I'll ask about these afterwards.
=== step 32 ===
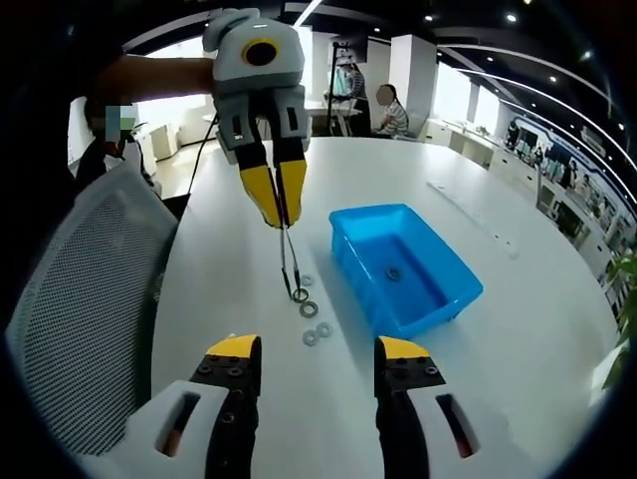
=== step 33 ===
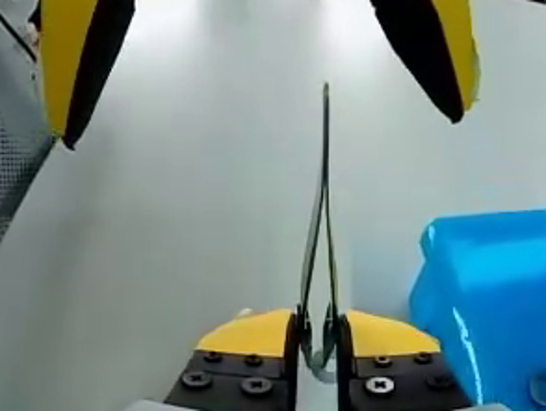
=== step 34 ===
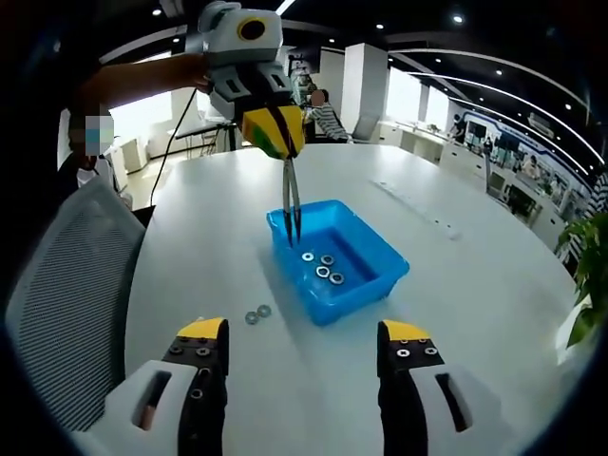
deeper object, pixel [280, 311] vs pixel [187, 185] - Pixel [187, 185]
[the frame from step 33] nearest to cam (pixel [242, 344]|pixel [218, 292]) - Pixel [242, 344]
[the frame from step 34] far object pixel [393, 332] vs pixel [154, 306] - Pixel [154, 306]
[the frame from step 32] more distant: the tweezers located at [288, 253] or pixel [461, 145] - Pixel [461, 145]
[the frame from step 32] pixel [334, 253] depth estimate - 269 millimeters
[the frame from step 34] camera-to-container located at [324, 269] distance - 264 millimeters
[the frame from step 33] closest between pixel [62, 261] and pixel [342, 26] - Pixel [62, 261]
